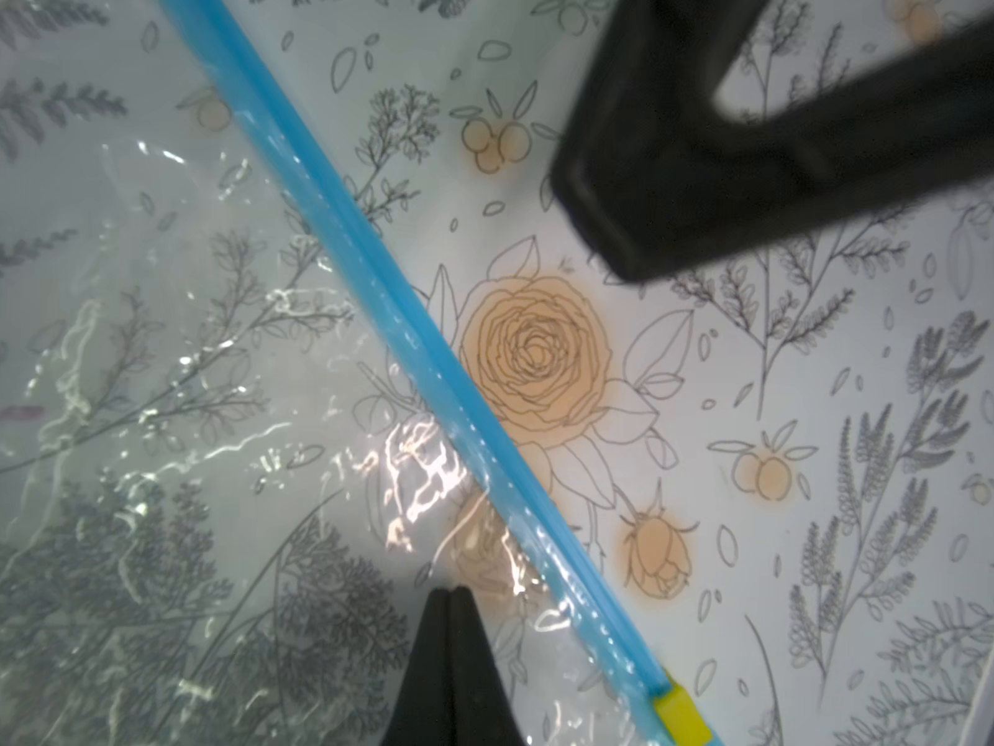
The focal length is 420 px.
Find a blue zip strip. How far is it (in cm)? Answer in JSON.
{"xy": [211, 32], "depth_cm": 9.7}
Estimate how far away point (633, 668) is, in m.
0.10
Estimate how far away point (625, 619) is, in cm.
10.3
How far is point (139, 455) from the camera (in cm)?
9.1
